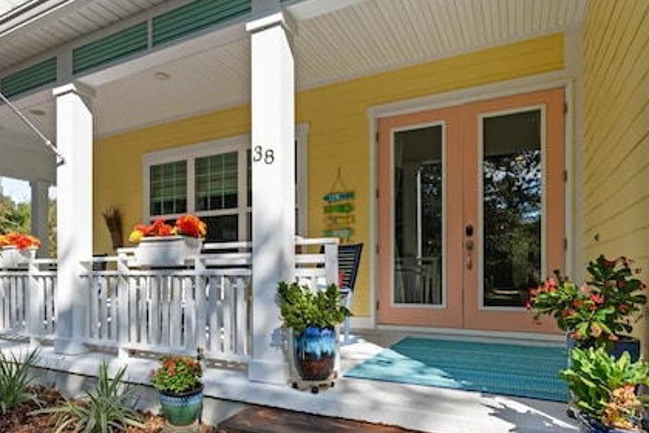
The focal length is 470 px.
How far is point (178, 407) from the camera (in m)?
2.71
